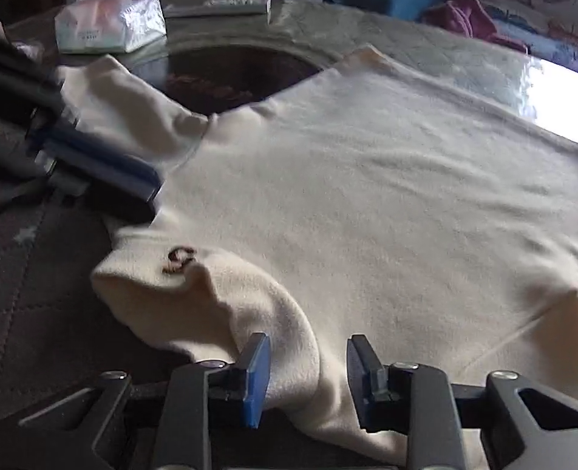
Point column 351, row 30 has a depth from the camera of 53 centimetres.
